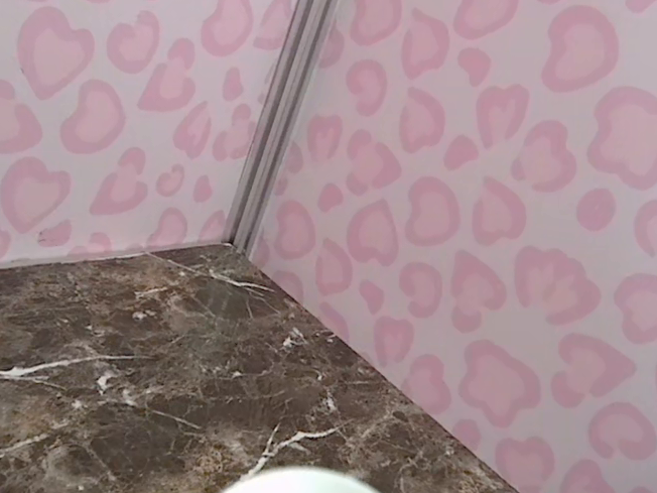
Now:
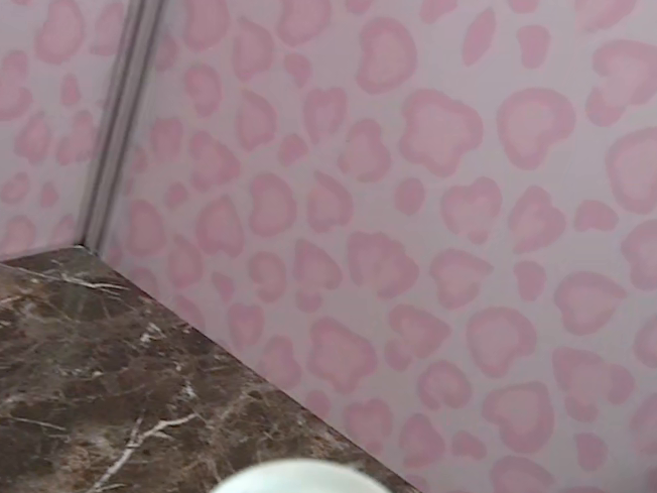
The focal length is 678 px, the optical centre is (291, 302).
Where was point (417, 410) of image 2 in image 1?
[585, 456]
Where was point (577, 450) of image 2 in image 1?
out of view
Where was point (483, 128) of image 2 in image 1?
out of view
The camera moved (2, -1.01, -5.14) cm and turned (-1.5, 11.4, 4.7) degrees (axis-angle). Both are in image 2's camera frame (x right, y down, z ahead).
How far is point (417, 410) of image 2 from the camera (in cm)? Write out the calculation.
Match in image 1: (585, 456)
Lens distortion: small, but non-square pixels can throw off triangulation
Depth by eye ≈ 76.9 cm
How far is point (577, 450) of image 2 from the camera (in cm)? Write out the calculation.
Match in image 1: out of view, so can't triangulate
Depth by eye ≈ 69.5 cm
